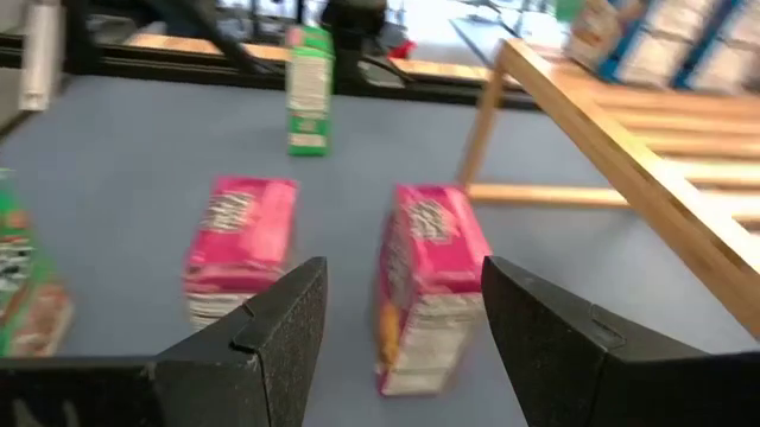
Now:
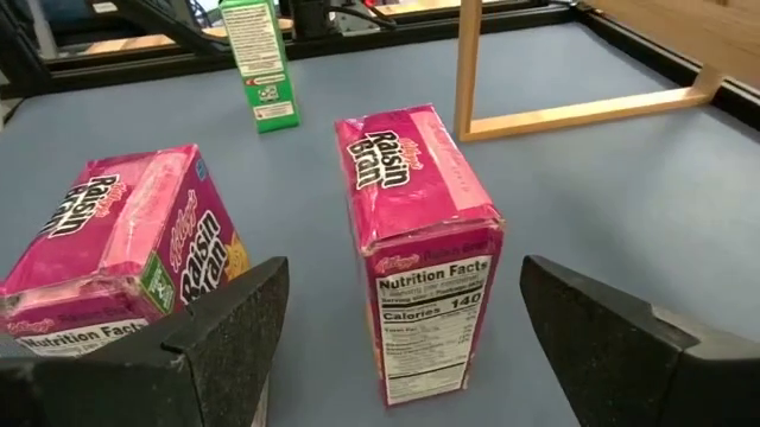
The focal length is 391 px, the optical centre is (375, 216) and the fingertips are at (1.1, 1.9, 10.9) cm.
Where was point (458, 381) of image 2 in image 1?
[437, 383]
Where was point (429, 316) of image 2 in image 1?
[439, 327]
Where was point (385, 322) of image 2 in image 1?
[410, 326]
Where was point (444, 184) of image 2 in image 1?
[469, 245]
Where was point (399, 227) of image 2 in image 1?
[441, 267]
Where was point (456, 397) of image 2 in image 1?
[432, 398]
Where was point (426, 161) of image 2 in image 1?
[458, 228]
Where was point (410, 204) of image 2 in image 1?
[447, 254]
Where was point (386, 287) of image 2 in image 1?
[422, 303]
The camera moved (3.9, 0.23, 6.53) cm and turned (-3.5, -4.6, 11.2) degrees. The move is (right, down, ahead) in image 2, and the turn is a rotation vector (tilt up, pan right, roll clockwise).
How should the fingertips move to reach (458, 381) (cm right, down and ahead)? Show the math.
In image 1: (437, 383)
Lens distortion: small
Corrected for the turn = (437, 383) rotated by (3.5, 4.6, -11.2) degrees = (497, 340)
Disparity in y = 340 - 381 = -41 px
Pixels from centre = 340 - 216 = 124 px
Depth = (focal length * move down - pixels from centre * move ahead) / disparity = (391 * 0.23 - 124 * 6.53) / (-41) = (89.93 - 809.72) / (-41) = -719.79 / (-41) = 17.6 cm
Right of the camera = (x - centre x) * depth / focal length = (458 - 375) * 17.6 / 391 = 3.7 cm
Down from the camera = (y - centre y) * depth / focal length = (381 - 216) * 17.6 / 391 = 7.4 cm
From the fingertips = (right, down, depth) - fingertips = (3.7, 7.4, 17.6) - (1.1, 1.9, 10.9) = (2.6, 5.5, 6.7) cm
Between the fingers? no
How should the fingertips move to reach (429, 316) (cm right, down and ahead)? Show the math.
In image 1: (439, 327)
Lens distortion: small
Corrected for the turn = (439, 327) rotated by (3.5, 4.6, -11.2) degrees = (489, 286)
Disparity in x = 489 - 429 = 60 px
Pixels from centre = 489 - 375 = 114 px
Depth = (focal length * move right - pixels from centre * move ahead) / disparity = (391 * 3.9 - 114 * 6.53) / 60 = (1524.9 - 744.42) / 60 = 780.48 / 60 = 13.0 cm
Right of the camera = (x - centre x) * depth / focal length = (429 - 375) * 13.0 / 391 = 1.8 cm
Down from the camera = (y - centre y) * depth / focal length = (316 - 216) * 13.0 / 391 = 3.3 cm
From the fingertips = (right, down, depth) - fingertips = (1.8, 3.3, 13.0) - (1.1, 1.9, 10.9) = (0.7, 1.4, 2.1) cm
Between the fingers? no
